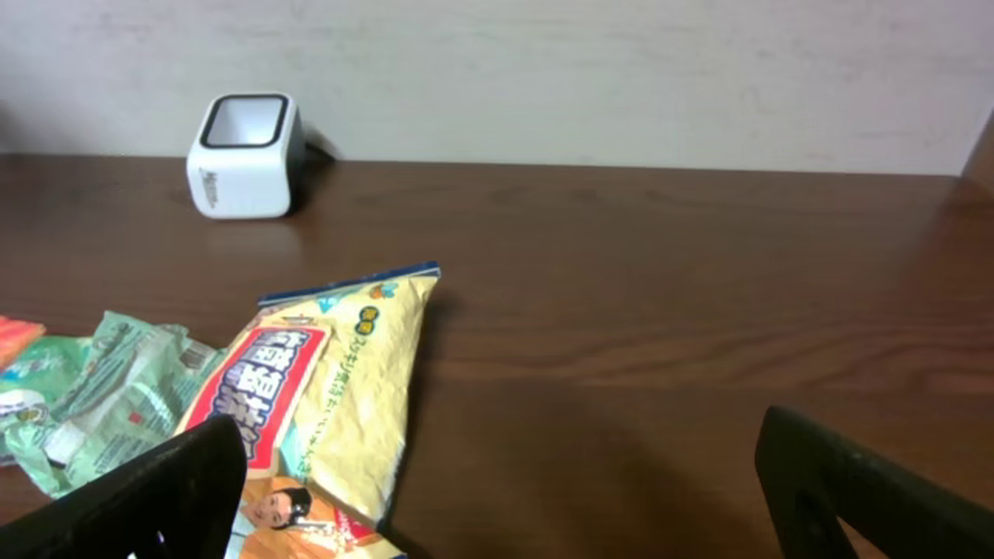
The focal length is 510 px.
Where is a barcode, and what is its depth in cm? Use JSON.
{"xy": [198, 351], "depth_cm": 29.8}
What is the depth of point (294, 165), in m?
0.486
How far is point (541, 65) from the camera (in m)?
0.528
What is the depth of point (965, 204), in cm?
52.1
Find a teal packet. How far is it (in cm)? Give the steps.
Location: (115, 413)
Edge pixels: (42, 488), (178, 326)
Size in the image = √((178 − 42)² + (488 − 326)²) = 212 px
Physical size ≈ 10.3 cm
Depth = focal length × physical size ÷ size in the image = 510 × 10.3 ÷ 212 = 24.8 cm
